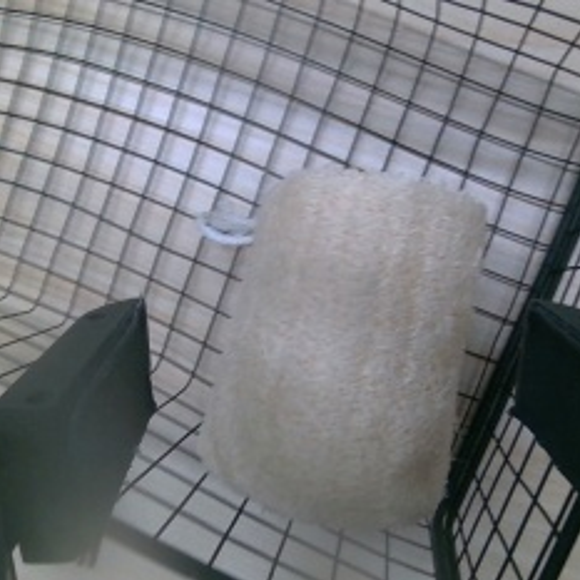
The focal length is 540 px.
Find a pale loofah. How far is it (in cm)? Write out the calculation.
Pixel: (327, 429)
Edges: (313, 520), (370, 174)
Apparent size = sqrt((370 - 313)^2 + (520 - 174)^2) = 351 px
Real size: about 7.8 cm
Distance = focal length * real size / apparent size = 540 * 7.8 / 351 = 12.0 cm
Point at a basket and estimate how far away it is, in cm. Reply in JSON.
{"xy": [6, 143], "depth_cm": 20.5}
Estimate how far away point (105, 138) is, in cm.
19.5
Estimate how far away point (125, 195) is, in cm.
19.4
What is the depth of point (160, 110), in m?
0.189
